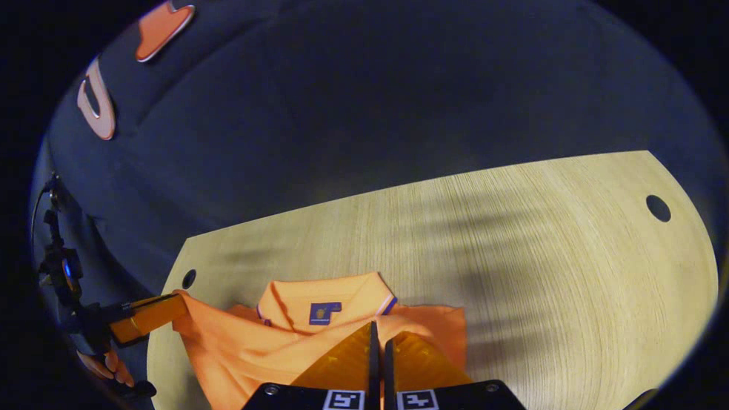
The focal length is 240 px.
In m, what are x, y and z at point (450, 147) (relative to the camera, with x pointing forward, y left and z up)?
(0.273, -0.105, 0.082)

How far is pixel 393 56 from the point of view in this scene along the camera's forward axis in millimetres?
182

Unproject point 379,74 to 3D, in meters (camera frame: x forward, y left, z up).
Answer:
(0.200, -0.013, 0.145)

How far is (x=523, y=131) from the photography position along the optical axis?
232 millimetres

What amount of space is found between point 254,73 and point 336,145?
5.59 inches

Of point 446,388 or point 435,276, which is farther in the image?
point 435,276

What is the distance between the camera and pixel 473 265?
0.21 metres

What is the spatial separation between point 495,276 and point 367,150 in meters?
0.21

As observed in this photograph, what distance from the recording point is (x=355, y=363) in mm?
87

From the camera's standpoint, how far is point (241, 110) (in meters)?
0.23

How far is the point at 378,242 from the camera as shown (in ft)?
0.91

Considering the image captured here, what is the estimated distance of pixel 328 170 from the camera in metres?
0.32

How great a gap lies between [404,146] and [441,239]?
0.13m

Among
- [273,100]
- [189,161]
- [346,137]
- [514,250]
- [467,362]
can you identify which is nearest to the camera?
[467,362]

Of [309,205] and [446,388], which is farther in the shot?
[309,205]

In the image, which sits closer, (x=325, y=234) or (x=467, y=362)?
(x=467, y=362)

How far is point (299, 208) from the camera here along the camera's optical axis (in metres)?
0.39

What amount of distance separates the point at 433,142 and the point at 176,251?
0.67 metres

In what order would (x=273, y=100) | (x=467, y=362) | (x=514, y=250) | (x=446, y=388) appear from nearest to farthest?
(x=446, y=388), (x=467, y=362), (x=514, y=250), (x=273, y=100)

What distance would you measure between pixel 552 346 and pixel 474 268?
120 mm

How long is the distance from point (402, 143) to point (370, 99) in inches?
2.92

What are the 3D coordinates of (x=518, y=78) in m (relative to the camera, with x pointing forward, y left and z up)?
(0.175, -0.156, 0.156)

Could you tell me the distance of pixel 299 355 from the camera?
0.18 m
